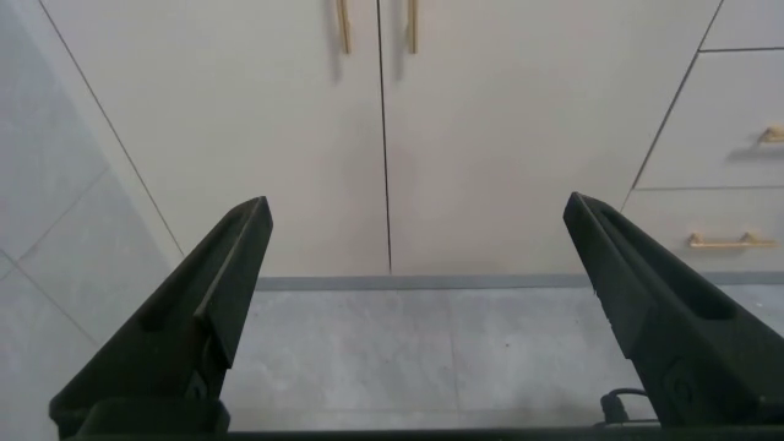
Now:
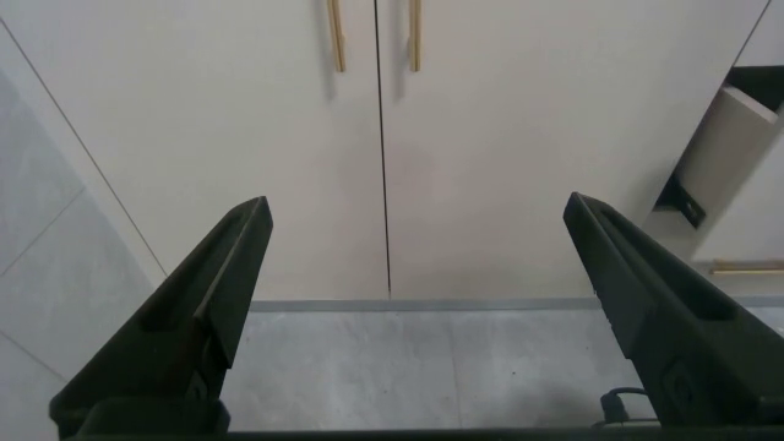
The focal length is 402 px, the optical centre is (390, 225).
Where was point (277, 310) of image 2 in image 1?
[282, 289]
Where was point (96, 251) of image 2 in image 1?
[118, 226]
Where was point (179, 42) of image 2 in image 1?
[201, 28]
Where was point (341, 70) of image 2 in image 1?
[346, 52]
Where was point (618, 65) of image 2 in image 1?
[596, 49]
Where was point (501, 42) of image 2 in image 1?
[491, 27]
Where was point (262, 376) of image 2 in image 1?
[270, 349]
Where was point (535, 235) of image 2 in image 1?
[526, 212]
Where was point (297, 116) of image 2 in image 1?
[305, 97]
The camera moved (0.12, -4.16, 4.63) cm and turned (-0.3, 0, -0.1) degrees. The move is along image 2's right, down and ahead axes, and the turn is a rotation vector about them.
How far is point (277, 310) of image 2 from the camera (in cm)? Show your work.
Match in image 1: (282, 289)
Lens distortion: small
With the camera's turn undone = (282, 289) rotated by (0.3, 0, 0.1) degrees = (282, 287)
Parallax in y = 287 - 310 = -23 px
Pixels from centre = 287 - 225 = 62 px
Depth = (focal length * move down - pixels from centre * move ahead) / parallax = (402 * (-4.16) - 62 * 4.63) / (-23) = (-1672.32 - 287.06) / (-23) = -1959.38 / (-23) = 85.2 cm
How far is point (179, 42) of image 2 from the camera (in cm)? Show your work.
Match in image 1: (201, 28)
Lens distortion: small
With the camera's turn undone = (201, 28) rotated by (0.3, 0, 0.1) degrees = (201, 25)
Parallax in x = 201 - 179 = 22 px
Pixels from centre = 201 - 390 = -189 px
Depth = (focal length * move right - pixels from centre * move ahead) / parallax = (402 * 0.12 - (-189) * 4.63) / 22 = (48.24 - (-875.07)) / 22 = 923.31 / 22 = 42.0 cm
